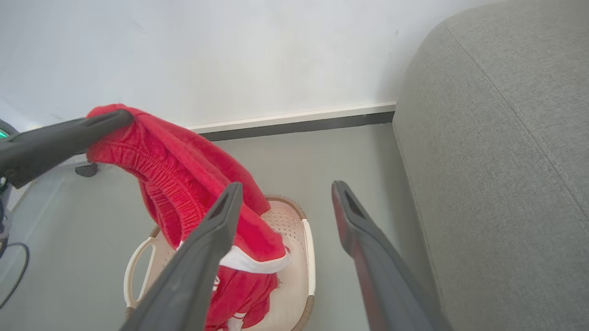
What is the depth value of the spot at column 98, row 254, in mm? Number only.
603

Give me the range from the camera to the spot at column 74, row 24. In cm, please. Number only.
48.2

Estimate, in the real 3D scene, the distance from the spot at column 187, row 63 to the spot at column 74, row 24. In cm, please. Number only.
26.2

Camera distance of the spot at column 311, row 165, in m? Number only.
0.644

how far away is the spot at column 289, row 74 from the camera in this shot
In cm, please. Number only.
56.9

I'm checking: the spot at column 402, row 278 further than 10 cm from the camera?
no

